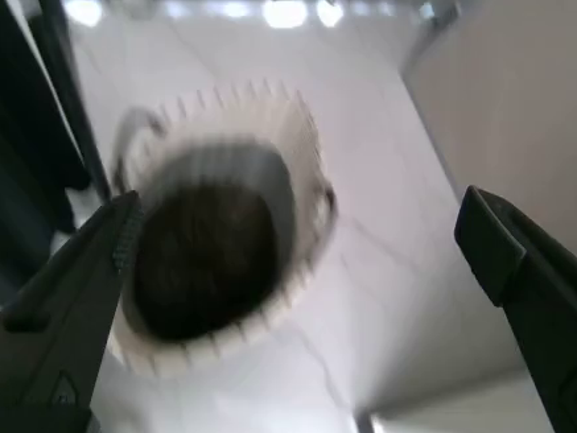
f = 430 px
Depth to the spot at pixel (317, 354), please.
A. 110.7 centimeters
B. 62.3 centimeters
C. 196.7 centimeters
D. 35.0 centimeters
A.
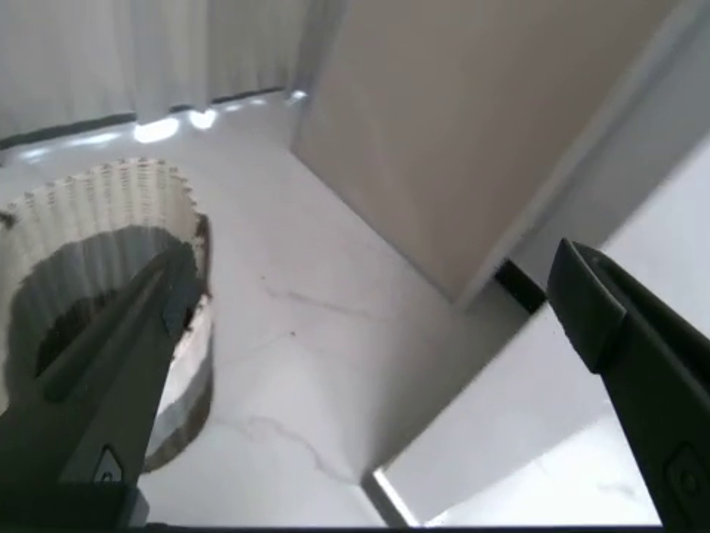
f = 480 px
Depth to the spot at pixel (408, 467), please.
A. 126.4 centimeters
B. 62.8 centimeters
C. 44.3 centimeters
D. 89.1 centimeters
D.
